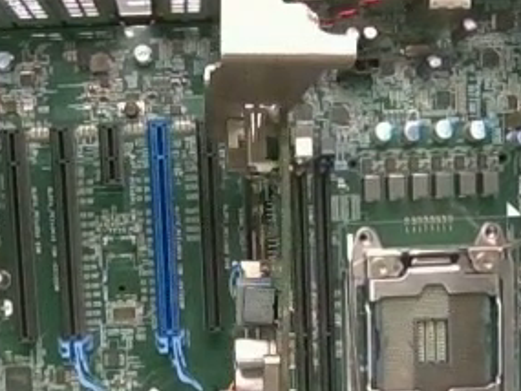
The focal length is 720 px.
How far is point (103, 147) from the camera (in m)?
0.299
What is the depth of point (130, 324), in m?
0.312
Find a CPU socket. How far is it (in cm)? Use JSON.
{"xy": [432, 313], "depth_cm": 31.5}
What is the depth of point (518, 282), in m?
0.319
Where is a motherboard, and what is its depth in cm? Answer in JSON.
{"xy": [399, 282], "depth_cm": 31.2}
